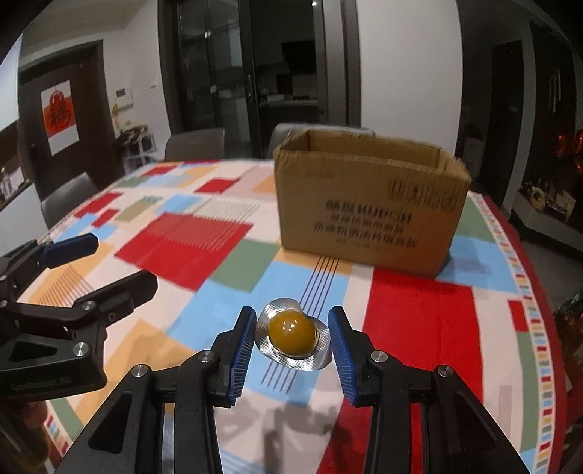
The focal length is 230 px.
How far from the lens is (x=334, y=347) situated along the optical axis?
0.097 m

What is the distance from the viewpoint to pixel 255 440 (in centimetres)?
13.9

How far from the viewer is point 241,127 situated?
63.18 inches

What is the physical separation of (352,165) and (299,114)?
3.327 m

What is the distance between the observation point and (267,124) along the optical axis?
10.851 ft

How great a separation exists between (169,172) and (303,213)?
2.317 feet

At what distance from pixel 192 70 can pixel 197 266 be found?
1.885m

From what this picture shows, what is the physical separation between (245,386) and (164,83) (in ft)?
7.106

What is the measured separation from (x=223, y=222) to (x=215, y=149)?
20.97 inches

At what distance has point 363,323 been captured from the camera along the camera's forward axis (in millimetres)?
236

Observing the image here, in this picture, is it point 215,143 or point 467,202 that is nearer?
point 467,202

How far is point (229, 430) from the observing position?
0.147 meters

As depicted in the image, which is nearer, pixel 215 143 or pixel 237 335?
pixel 237 335

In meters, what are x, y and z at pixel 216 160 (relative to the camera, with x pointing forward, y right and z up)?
(0.794, -0.276, 0.284)

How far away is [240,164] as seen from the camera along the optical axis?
0.714 m

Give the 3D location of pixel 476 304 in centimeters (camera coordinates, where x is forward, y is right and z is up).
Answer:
(22.9, 25.2, -8.7)

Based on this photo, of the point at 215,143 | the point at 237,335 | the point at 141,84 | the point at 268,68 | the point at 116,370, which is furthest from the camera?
the point at 268,68

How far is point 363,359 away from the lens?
70 millimetres

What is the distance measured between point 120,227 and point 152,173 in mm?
446

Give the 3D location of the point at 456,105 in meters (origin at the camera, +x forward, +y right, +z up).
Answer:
(0.885, 0.906, 0.750)

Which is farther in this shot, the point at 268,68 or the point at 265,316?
the point at 268,68

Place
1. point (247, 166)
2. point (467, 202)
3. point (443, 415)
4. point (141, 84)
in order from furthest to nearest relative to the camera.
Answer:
point (141, 84)
point (247, 166)
point (467, 202)
point (443, 415)

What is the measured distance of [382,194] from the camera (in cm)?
23.7
